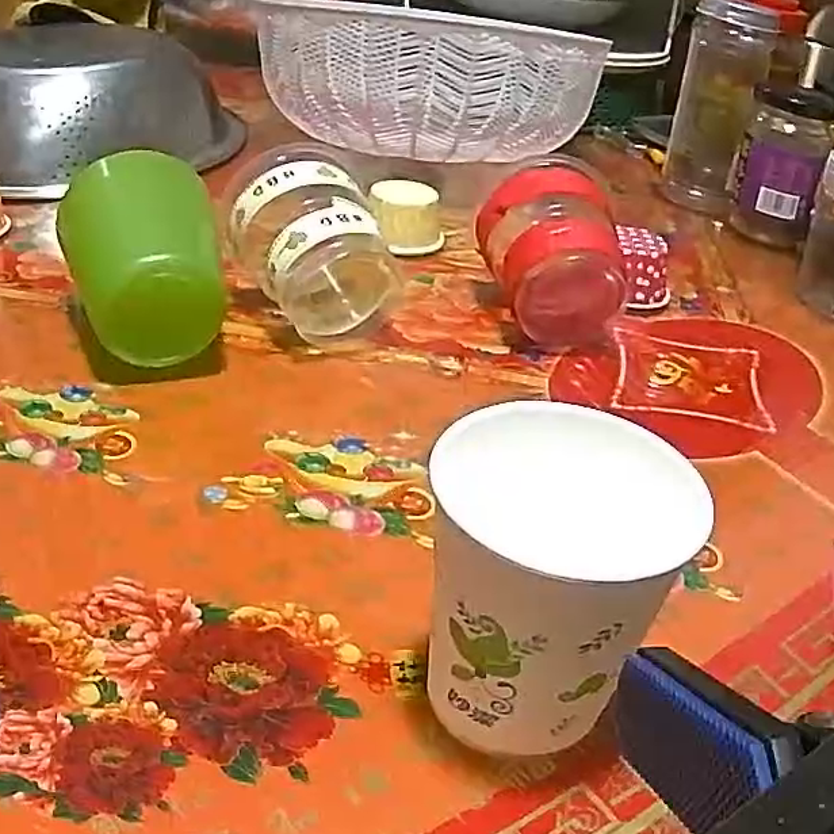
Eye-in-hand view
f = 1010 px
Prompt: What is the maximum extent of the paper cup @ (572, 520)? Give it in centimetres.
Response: Around 8.9 centimetres, longest side.

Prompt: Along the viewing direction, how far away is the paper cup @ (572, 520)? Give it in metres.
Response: Roughly 0.225 metres from the viewpoint.

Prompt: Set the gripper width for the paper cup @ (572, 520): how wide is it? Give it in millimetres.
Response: Maybe 57 millimetres.

